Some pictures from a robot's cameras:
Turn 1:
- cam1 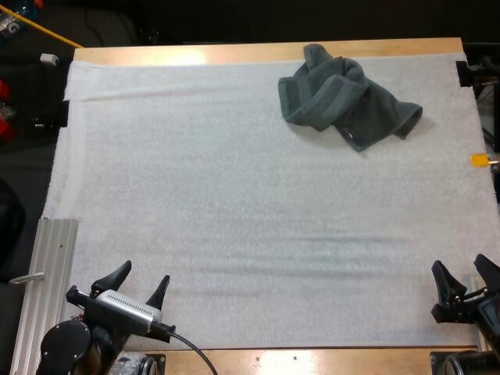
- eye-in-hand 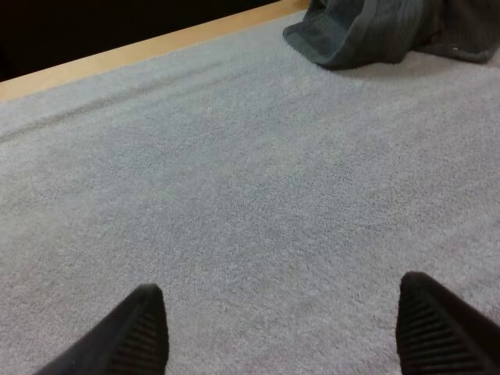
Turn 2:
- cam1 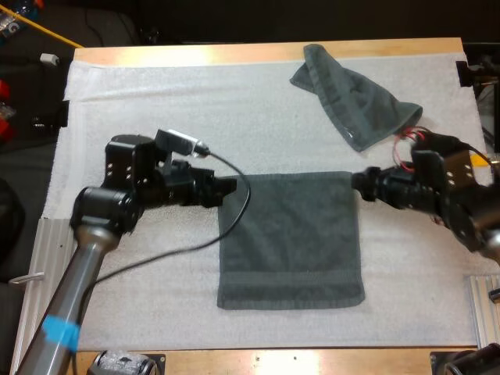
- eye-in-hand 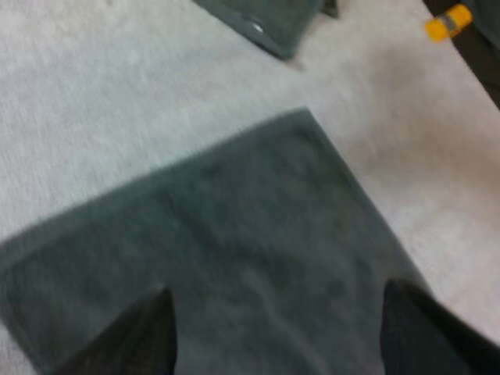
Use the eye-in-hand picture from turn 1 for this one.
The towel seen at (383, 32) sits 54.0 centimetres from the camera.
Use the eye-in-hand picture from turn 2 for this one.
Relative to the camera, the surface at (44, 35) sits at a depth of 34.2 centimetres.
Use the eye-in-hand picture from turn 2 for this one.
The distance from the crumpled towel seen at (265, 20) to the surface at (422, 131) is 20.0 centimetres.
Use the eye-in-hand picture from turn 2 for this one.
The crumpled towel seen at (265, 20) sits 43.6 centimetres from the camera.
